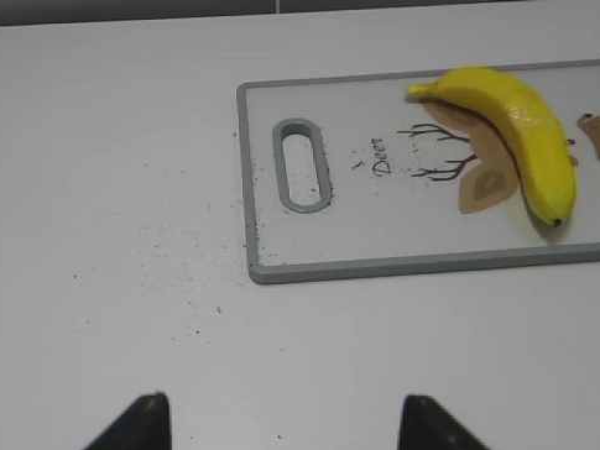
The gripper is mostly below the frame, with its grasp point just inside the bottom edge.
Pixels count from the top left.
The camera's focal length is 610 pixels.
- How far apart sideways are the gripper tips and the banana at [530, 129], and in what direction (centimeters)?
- 18.3 cm to the right
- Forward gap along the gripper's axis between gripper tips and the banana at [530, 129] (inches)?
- 13.9 in
